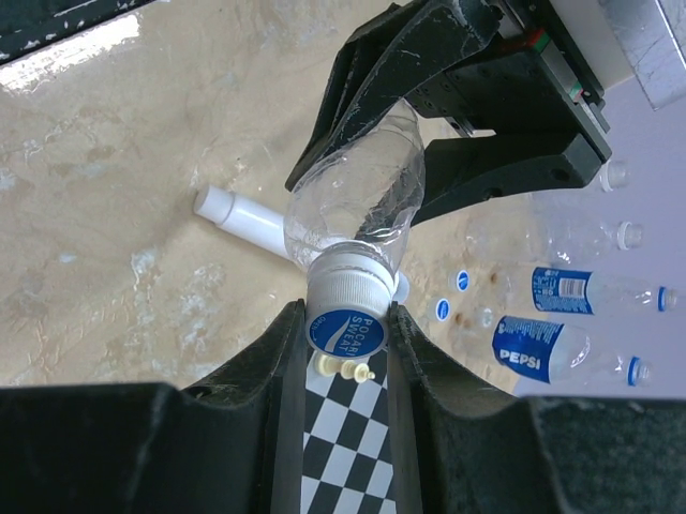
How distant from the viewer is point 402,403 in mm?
82

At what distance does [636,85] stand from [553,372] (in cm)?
41.0

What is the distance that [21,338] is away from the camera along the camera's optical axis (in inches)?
10.12

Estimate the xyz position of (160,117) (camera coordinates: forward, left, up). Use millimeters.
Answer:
(308, 141, 108)

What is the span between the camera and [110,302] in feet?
0.953

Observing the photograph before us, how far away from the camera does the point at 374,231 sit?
156 millimetres

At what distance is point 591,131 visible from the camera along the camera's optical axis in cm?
16.0

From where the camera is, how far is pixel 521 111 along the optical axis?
0.562 ft

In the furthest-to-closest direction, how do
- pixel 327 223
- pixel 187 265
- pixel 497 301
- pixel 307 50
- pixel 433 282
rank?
pixel 497 301
pixel 433 282
pixel 307 50
pixel 187 265
pixel 327 223

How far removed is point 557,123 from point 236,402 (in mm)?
158

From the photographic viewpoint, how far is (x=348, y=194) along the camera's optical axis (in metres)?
0.163

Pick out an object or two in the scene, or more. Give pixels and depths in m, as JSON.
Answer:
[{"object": "white stick", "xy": [241, 217], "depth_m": 0.325}]

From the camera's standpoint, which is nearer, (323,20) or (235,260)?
(235,260)

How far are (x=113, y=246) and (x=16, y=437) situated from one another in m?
0.294

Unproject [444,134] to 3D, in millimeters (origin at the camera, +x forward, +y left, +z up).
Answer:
(551, -122, 169)

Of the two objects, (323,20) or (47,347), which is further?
(323,20)

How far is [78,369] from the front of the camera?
278 mm

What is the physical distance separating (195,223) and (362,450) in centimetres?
28.4
